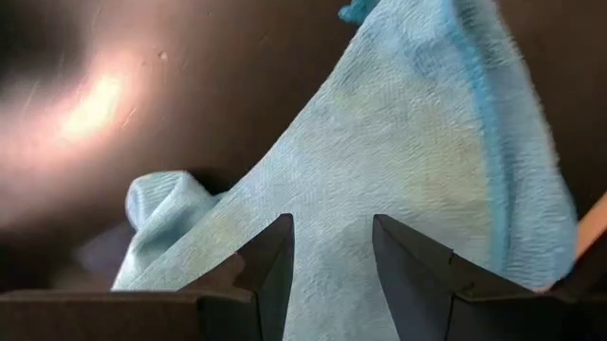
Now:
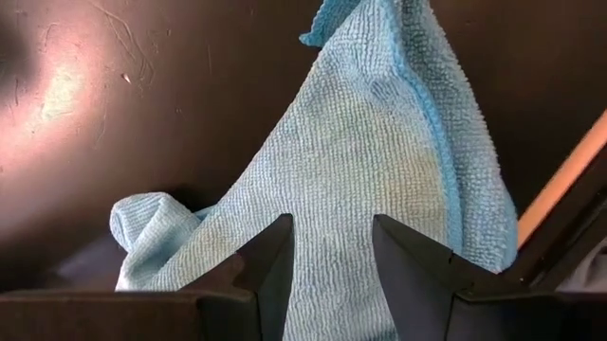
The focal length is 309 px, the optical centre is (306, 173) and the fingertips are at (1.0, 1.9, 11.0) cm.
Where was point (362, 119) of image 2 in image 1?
[400, 99]
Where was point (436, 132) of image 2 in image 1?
[484, 107]
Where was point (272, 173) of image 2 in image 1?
[297, 154]
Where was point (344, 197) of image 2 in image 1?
[373, 182]
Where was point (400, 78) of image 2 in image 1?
[448, 39]
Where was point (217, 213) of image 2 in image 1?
[234, 194]
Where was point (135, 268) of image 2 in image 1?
[143, 244]
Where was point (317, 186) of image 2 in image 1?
[344, 169]
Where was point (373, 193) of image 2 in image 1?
[405, 179]
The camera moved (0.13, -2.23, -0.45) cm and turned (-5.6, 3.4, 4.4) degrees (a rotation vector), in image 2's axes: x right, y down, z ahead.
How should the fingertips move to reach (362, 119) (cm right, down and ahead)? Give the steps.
Same point in image 1: (400, 99)
Lens distortion: small
Corrected for the turn = (400, 99) rotated by (5.6, -3.4, -4.4) degrees = (376, 61)
Parallax in y = 61 − 119 = -58 px
Pixels from centre = 61 − 173 = -112 px
Depth = (focal length × move down − pixels from centre × move ahead) / parallax = (309 × (-2.23) − (-112) × (-0.45)) / (-58) = (-689.07 − 50.4) / (-58) = -739.47 / (-58) = 12.7 cm
Right of the camera = (x − centre x) × depth / focal length = (362 − 306) × 12.7 / 309 = 2.3 cm
Down from the camera = (y − centre y) × depth / focal length = (119 − 173) × 12.7 / 309 = -2.2 cm
Offset = (right, down, depth) − fingertips = (2.3, -2.2, 12.7) − (1.0, 1.9, 11.0) = (1.3, -4.1, 1.7) cm
Between the fingers? no
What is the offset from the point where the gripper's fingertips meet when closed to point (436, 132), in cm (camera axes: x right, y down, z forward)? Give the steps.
Same point in image 1: (484, 107)
Lens distortion: small
Corrected for the turn = (484, 107) rotated by (5.6, -3.4, -4.4) degrees = (458, 64)
Parallax in y = 64 − 132 = -68 px
Pixels from centre = 64 − 173 = -109 px
Depth = (focal length × move down − pixels from centre × move ahead) / parallax = (309 × (-2.23) − (-109) × (-0.45)) / (-68) = (-689.07 − 49.05) / (-68) = -738.12 / (-68) = 10.9 cm
Right of the camera = (x − centre x) × depth / focal length = (436 − 306) × 10.9 / 309 = 4.6 cm
Down from the camera = (y − centre y) × depth / focal length = (132 − 173) × 10.9 / 309 = -1.4 cm
Offset = (right, down, depth) − fingertips = (4.6, -1.4, 10.9) − (1.0, 1.9, 11.0) = (3.6, -3.3, -0.1) cm
Between the fingers? no
